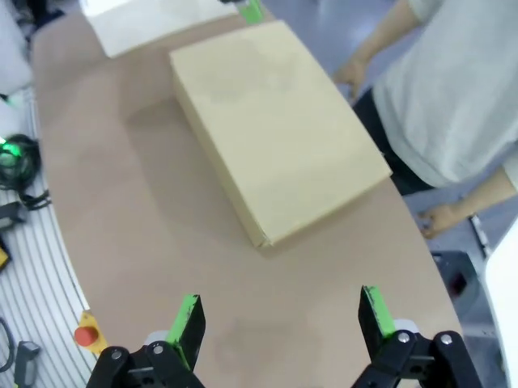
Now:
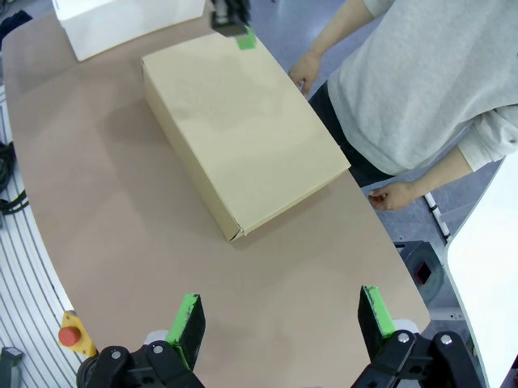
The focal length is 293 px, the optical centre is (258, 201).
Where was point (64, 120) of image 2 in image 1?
[90, 116]
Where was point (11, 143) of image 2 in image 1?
[37, 140]
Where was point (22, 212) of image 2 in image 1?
[46, 208]
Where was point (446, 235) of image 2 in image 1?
[483, 245]
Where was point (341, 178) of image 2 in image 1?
[381, 185]
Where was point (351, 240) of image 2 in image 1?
[388, 251]
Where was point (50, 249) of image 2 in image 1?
[71, 247]
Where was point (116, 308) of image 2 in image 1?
[135, 312]
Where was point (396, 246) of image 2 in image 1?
[433, 254]
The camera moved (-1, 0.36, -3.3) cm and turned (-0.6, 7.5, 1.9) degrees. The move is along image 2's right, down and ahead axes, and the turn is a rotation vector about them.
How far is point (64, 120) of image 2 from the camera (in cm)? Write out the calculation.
Match in image 1: (90, 116)
Lens distortion: too large to triangulate
Depth ≈ 48.6 cm
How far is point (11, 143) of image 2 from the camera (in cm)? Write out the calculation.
Match in image 1: (37, 140)
Lens distortion: too large to triangulate
Depth ≈ 53.2 cm
